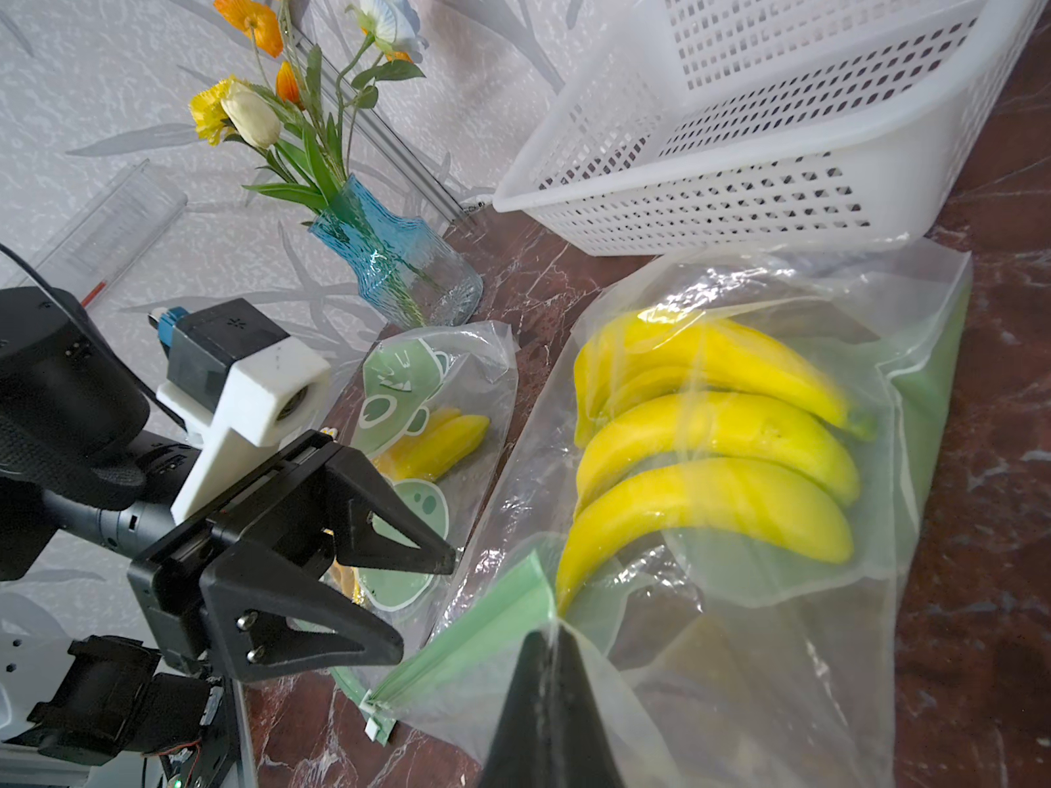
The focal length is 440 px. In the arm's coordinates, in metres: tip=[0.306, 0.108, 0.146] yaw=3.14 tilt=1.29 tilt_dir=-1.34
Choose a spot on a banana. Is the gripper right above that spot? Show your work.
Banana: pixel (737, 425)
Spot straight below the gripper: (770, 737)
Offset right in the image ≈ 0.035 m, after correcting for the viewing angle (in raw pixels, the point is left of the landing spot)
Offset up in the image ≈ 0.102 m
Image right, in the arm's axes = (cos(yaw), sin(yaw)) = (cos(3.14), sin(3.14)) = (-1.000, 0.002)
Image up, in the arm's axes = (-sin(yaw), cos(yaw)) = (-0.002, -1.000)
Move = offset right * image right + offset up * image up = 0.035 * (-1.000, 0.002) + 0.102 * (-0.002, -1.000) = (-0.035, -0.102) m
New position = tip + move = (0.306, 0.108) + (-0.035, -0.102) = (0.271, 0.006) m
Distance to move = sqrt((-0.035)^2 + (-0.102)^2) = 0.108 m
Lined up (within 0.02 m)? 0.108 >= 0.02, so no
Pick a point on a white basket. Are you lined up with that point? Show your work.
White basket: pixel (741, 121)
Spot straight below the gripper: (770, 737)
Offset right in the image ≈ 0.114 m, after correcting for the viewing angle (in raw pixels, the point is left of the landing spot)
Offset up in the image ≈ 0.408 m
Image right, in the arm's axes = (cos(yaw), sin(yaw)) = (cos(3.14), sin(3.14)) = (-1.000, 0.002)
Image up, in the arm's axes = (-sin(yaw), cos(yaw)) = (-0.002, -1.000)
Move = offset right * image right + offset up * image up = 0.114 * (-1.000, 0.002) + 0.408 * (-0.002, -1.000) = (-0.115, -0.408) m
New position = tip + move = (0.306, 0.108) + (-0.115, -0.408) = (0.191, -0.300) m
Distance to move = sqrt((-0.115)^2 + (-0.408)^2) = 0.424 m
Lined up (within 0.02 m)? 0.424 >= 0.02, so no
